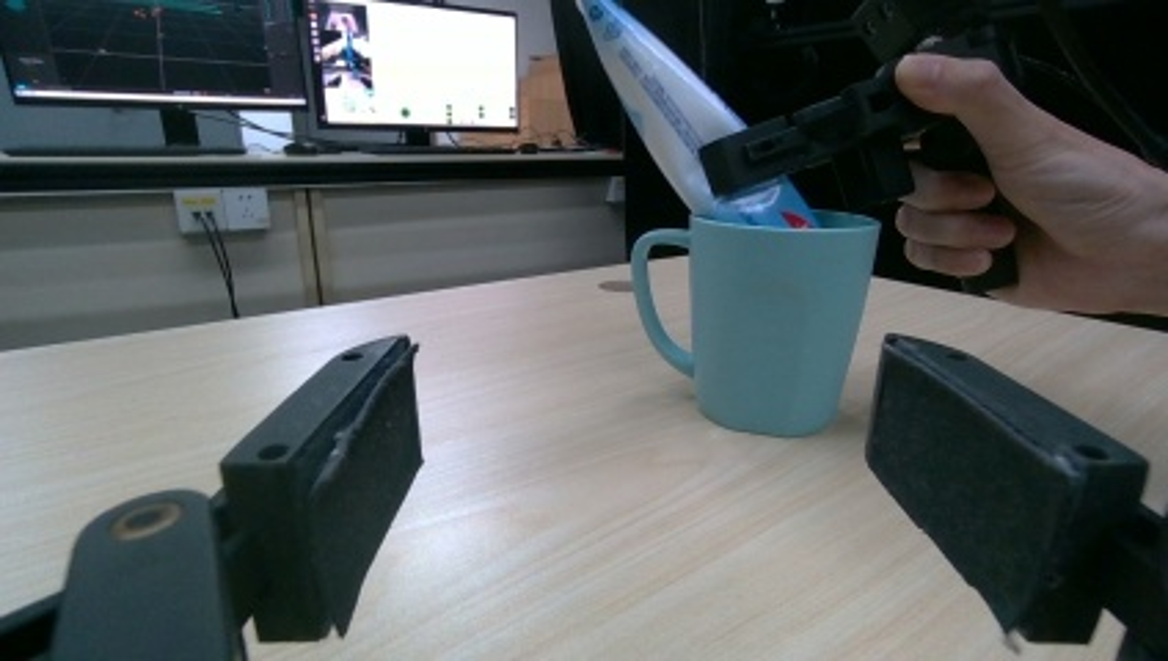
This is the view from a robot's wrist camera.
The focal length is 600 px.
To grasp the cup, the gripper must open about 10.7 centimeters.
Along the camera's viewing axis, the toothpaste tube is 28.9 centimeters out.
